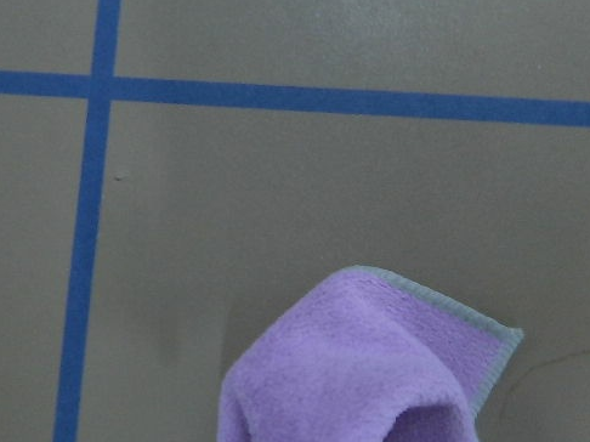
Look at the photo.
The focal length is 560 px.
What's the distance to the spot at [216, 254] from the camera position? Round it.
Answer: 0.23 metres
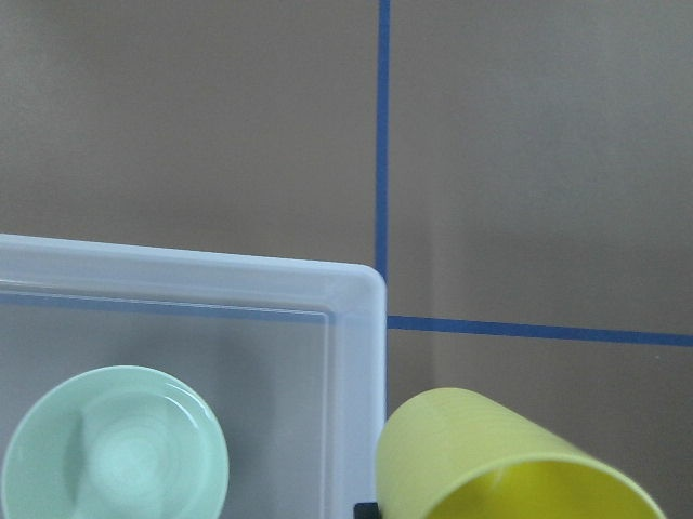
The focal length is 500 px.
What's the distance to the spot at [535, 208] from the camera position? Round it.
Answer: 0.43 metres
